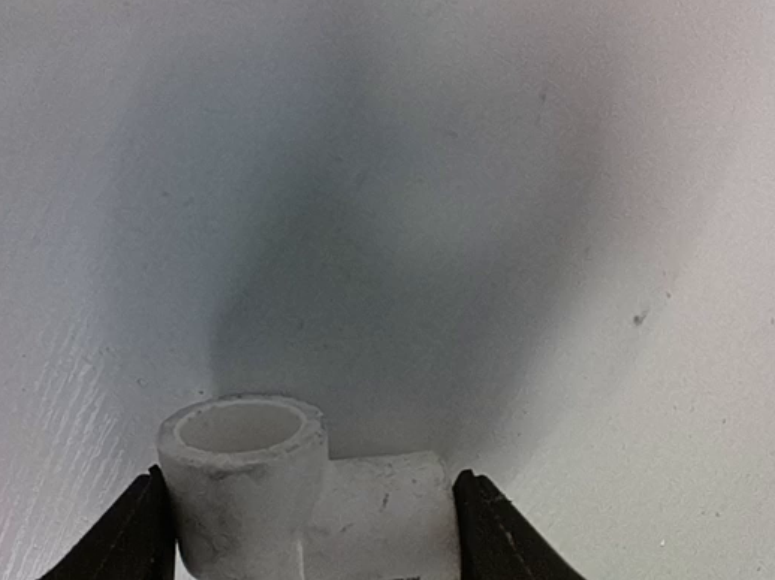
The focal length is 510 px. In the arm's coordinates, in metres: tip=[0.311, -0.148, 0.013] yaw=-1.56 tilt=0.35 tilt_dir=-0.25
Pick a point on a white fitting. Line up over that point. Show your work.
White fitting: at (274, 516)
Spot straight below the gripper: (321, 499)
Error right in the picture ≈ -0.009 m
Error up in the picture ≈ 0.009 m (measured parallel to the ground, though from here the point appears below the landing spot)
Picture right, in the arm's axes = (cos(yaw), sin(yaw)) = (cos(-1.56), sin(-1.56)) = (0.011, -1.000)
Picture up, in the arm's axes = (-sin(yaw), cos(yaw)) = (1.000, 0.011)
Move = error right × picture right + error up × picture up = -0.009 × (0.011, -1.000) + 0.009 × (1.000, 0.011) = (0.009, 0.009) m
Goal = tip + move = (0.311, -0.148) + (0.009, 0.009) = (0.320, -0.139) m
Length of the move = √(0.009² + 0.009²) = 0.013 m
Already lined up (within 0.02 m)? 0.013 < 0.02, so yes
